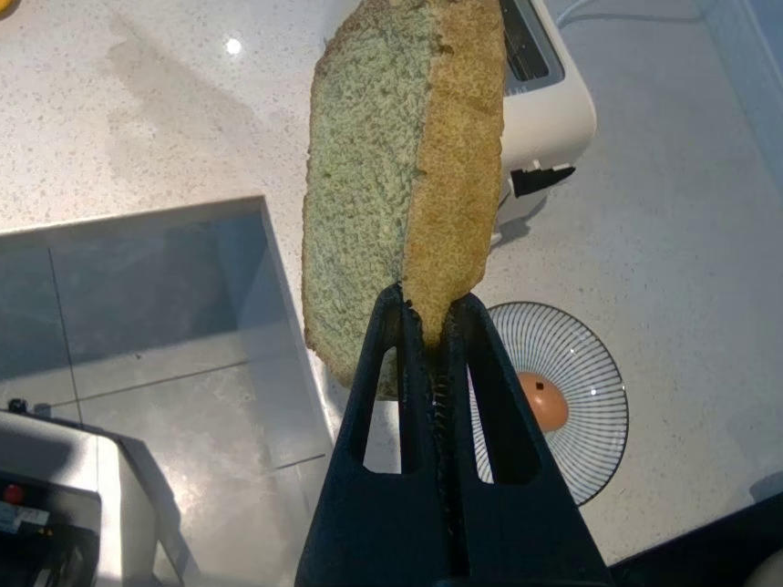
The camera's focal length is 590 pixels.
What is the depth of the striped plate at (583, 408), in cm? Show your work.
Real span: about 16.4 cm
Edge pixels: (537, 303), (612, 474)
Span in pixels = sqrt((612 - 537)^2 + (474 - 303)^2) = 187 px
Depth = focal length * real span / span in pixels = 590 * 16.4 / 187 = 51.7 cm
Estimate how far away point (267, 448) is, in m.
1.301
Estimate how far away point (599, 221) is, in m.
0.608
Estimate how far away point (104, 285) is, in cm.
131.2
